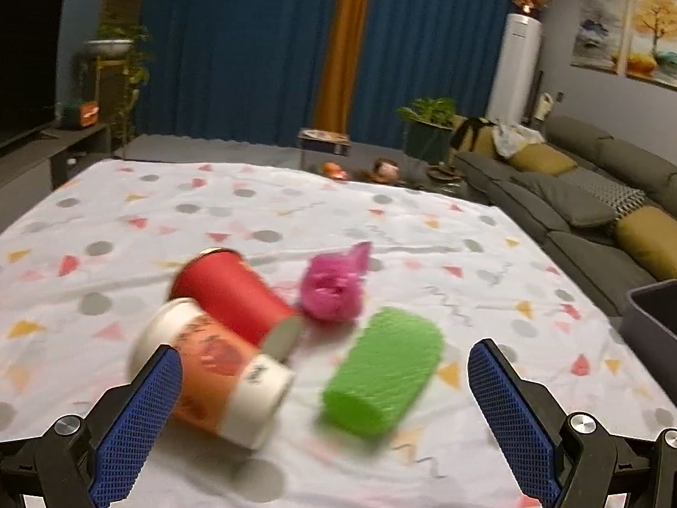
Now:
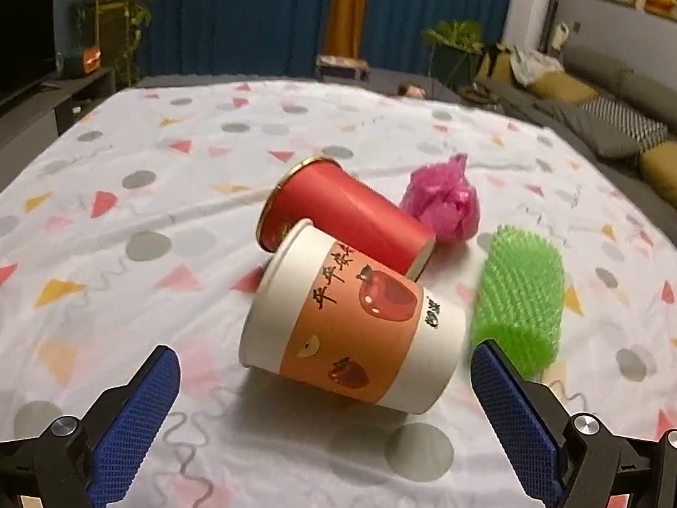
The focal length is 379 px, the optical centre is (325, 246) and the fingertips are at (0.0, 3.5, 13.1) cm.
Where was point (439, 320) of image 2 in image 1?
[262, 379]
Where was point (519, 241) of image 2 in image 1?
[398, 322]
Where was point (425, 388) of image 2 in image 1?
[246, 429]
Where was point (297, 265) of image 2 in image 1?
[162, 329]
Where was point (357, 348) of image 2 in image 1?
[195, 390]
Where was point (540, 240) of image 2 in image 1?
[422, 320]
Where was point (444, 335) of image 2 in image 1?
[259, 391]
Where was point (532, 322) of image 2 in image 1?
[369, 391]
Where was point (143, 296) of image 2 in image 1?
[84, 341]
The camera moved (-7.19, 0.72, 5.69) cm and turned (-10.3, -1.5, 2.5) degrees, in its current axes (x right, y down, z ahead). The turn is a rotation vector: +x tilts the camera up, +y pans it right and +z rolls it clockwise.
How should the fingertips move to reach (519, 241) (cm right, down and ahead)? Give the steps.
In image 1: (398, 322)
Lens distortion: too large to triangulate
Depth ≈ 24.5 cm
Right of the camera ≈ 13.8 cm
Down from the camera ≈ -0.3 cm
From the fingertips = (right, down, depth) - fingertips = (13.8, -0.3, 24.5) - (0.0, 3.5, 13.1) = (13.8, -3.8, 11.4) cm
Between the fingers? no
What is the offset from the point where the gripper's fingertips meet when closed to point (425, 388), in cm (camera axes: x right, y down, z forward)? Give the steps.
In image 1: (246, 429)
Lens distortion: too large to triangulate
Depth ≈ 13.7 cm
Right of the camera ≈ 3.9 cm
Down from the camera ≈ 5.5 cm
From the fingertips = (right, down, depth) - fingertips = (3.9, 5.5, 13.7) - (0.0, 3.5, 13.1) = (3.9, 2.0, 0.6) cm
Between the fingers? no
